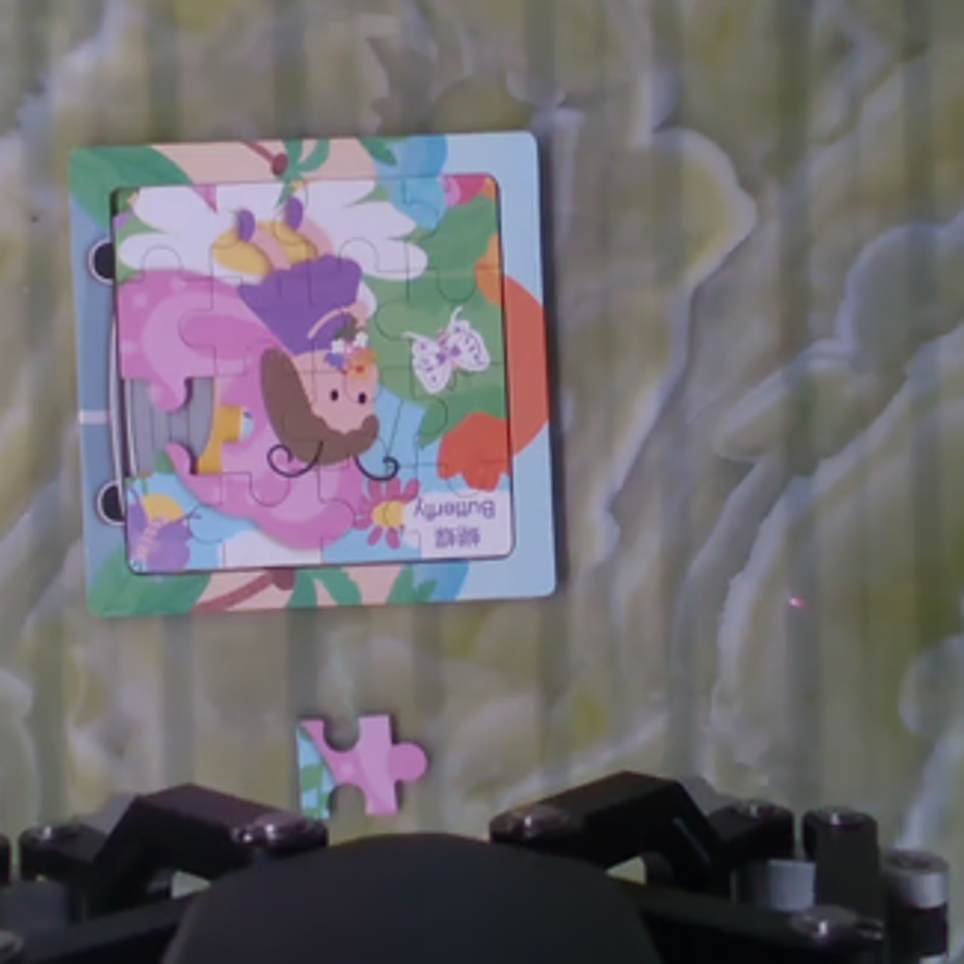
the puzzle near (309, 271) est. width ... 14.6 cm.
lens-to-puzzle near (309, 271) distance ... 41.8 cm.
